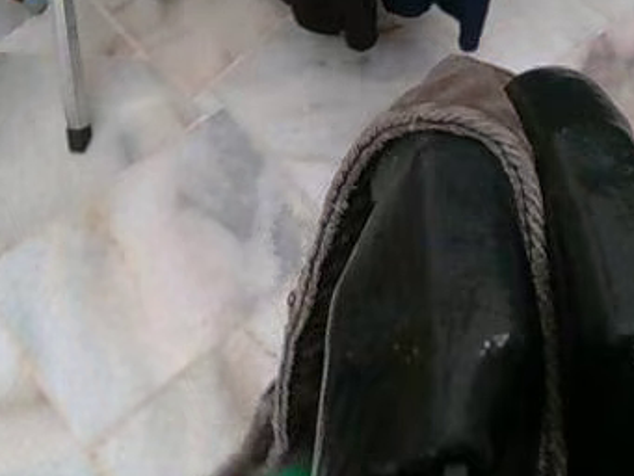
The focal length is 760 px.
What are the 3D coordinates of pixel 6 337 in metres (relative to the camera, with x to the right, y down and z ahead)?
(-0.349, 0.109, 0.928)

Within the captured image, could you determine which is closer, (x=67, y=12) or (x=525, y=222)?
(x=525, y=222)

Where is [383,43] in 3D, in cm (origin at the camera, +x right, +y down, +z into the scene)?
(9.3, -27.1, 102.3)

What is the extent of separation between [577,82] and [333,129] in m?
0.90

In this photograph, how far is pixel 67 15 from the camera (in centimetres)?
93.0

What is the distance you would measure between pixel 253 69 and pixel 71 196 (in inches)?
11.21

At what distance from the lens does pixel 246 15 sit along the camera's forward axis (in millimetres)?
1085

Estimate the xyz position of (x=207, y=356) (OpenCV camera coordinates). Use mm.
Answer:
(-119, 129, 882)

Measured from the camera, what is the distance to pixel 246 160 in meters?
0.97

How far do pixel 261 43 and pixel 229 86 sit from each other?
83 mm

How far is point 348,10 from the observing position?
2.718 ft

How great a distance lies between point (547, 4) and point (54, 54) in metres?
0.71

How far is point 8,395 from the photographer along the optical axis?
0.90m

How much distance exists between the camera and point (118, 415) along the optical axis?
0.87 m

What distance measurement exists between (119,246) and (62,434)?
0.22 metres

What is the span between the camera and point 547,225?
0.07 metres

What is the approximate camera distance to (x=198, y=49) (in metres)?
1.07

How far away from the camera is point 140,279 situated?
36.68 inches

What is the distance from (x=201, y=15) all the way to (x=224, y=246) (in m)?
0.38

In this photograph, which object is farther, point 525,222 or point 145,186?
point 145,186
